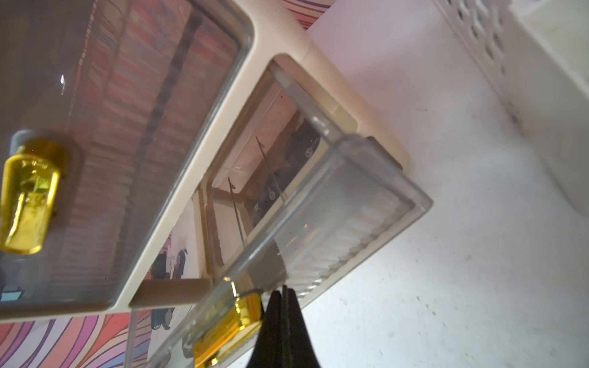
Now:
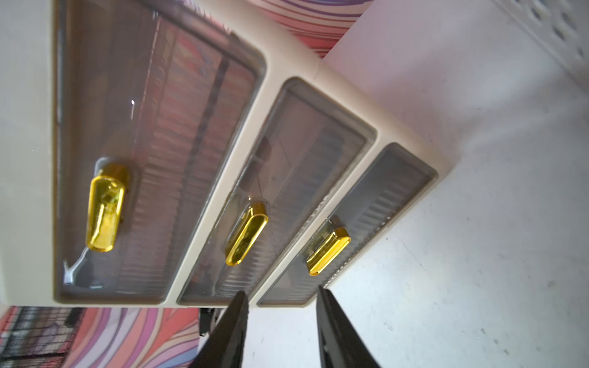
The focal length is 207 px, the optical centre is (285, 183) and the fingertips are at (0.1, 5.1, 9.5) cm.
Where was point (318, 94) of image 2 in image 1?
[305, 78]
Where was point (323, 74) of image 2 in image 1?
[312, 55]
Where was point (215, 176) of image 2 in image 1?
[184, 160]
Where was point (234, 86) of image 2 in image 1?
[210, 53]
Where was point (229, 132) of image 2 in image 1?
[203, 109]
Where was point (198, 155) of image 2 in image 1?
[157, 133]
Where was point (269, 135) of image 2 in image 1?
[249, 118]
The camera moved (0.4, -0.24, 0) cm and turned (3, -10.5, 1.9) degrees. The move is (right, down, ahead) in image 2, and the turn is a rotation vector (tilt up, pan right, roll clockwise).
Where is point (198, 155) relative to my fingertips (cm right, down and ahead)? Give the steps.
Match in image 1: (157, 133)
Lens distortion: small
Corrected for the turn = (157, 133) rotated by (-3, 10.5, -1.9) degrees = (204, 151)
Shift in x = 204 − 198 = 6 px, too small to triangulate
Estimated depth ≈ 10.7 cm
Right of the camera = (x − centre x) × depth ÷ focal length = (198 − 285) × 10.7 ÷ 207 = -4.5 cm
Down from the camera = (y − centre y) × depth ÷ focal length = (155 − 183) × 10.7 ÷ 207 = -1.4 cm
From the fingertips = (right, down, depth) − fingertips = (-4.5, -1.4, 10.7) − (0.1, 5.1, 9.5) = (-4.6, -6.5, 1.2) cm
Between the fingers? no
